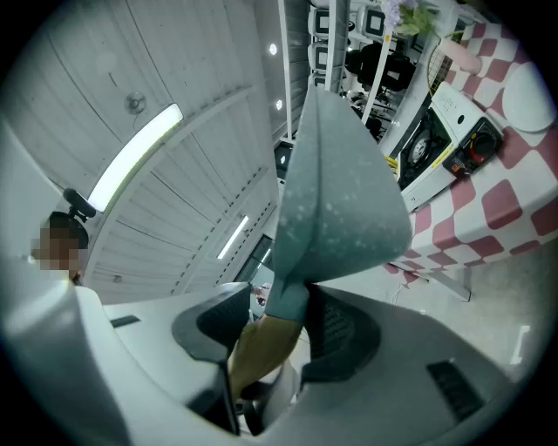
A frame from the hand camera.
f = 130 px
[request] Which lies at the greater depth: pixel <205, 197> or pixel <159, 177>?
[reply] pixel <205, 197>
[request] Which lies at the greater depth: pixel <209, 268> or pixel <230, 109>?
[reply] pixel <209, 268>
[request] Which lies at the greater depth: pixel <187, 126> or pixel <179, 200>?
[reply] pixel <179, 200>
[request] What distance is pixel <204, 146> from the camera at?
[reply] 1.64 metres
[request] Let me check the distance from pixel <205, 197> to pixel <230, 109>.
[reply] 1.52 metres
